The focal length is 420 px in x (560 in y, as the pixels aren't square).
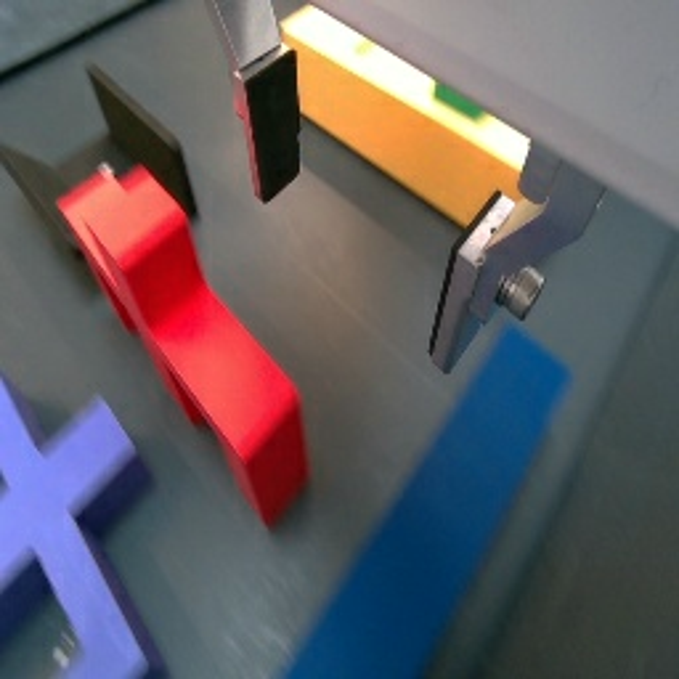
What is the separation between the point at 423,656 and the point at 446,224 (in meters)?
0.221

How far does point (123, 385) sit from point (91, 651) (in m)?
0.117

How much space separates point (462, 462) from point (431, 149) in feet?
0.571

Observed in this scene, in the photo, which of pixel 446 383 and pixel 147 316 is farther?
pixel 446 383

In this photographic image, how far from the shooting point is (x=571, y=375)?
245mm

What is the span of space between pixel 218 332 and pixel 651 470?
196 mm

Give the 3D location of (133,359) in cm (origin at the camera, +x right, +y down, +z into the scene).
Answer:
(-12.3, 0.9, 25.5)

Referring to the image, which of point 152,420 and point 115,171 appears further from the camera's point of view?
point 115,171

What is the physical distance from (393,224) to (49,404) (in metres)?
0.240

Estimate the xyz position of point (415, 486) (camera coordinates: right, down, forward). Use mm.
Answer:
(36, 48, 179)

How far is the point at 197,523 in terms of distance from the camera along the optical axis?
210 millimetres

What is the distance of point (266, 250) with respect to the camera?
29.6 cm

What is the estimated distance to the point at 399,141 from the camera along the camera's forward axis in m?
0.303

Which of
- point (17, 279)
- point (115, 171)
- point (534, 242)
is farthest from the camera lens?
point (115, 171)

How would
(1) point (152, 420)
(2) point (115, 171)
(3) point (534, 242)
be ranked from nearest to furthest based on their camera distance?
(3) point (534, 242) → (1) point (152, 420) → (2) point (115, 171)

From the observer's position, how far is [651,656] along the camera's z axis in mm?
139

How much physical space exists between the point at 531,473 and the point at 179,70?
1.346 feet

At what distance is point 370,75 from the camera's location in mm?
298

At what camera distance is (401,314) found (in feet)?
0.878

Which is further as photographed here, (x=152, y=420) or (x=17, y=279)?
(x=17, y=279)

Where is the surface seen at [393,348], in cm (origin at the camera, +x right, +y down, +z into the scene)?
(3.8, 0.4, 25.6)

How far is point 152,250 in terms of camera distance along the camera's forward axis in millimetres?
162

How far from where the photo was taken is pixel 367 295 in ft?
0.902
